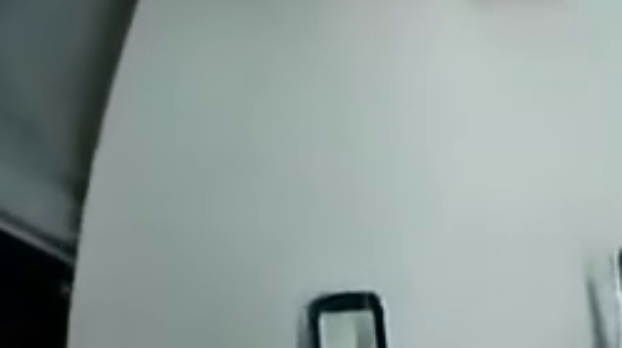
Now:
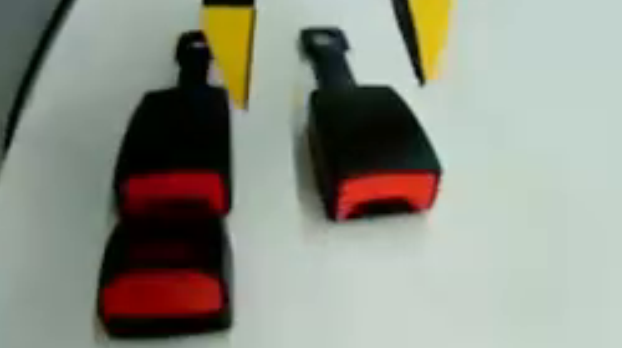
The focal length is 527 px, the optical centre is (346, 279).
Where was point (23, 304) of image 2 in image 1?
[190, 36]
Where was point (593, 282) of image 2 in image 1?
out of view
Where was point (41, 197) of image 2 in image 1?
out of view
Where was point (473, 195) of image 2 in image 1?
out of view
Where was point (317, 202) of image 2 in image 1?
out of view
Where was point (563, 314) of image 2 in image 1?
out of view
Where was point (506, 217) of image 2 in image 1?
out of view
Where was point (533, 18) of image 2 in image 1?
out of view
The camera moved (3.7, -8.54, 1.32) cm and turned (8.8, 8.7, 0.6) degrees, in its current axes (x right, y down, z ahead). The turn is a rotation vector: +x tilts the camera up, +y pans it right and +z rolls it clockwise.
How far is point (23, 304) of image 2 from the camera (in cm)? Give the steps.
Match in image 1: (190, 36)
Lens distortion: too large to triangulate
Depth by eye ≈ 19.6 cm
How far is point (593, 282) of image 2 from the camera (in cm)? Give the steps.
Match in image 1: out of view, so can't triangulate
Depth by eye ≈ 23.3 cm
